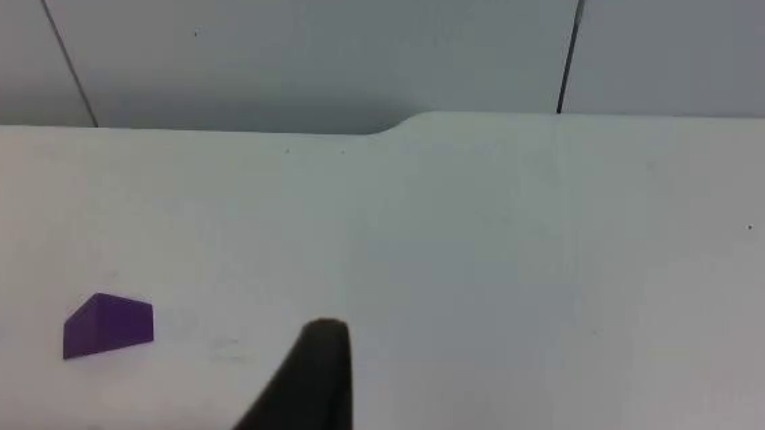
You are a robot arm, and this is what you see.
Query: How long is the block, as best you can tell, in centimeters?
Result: About 6.0 centimeters.
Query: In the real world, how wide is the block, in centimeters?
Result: Probably around 3.9 centimeters.
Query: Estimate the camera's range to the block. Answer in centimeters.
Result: Maybe 54.6 centimeters.
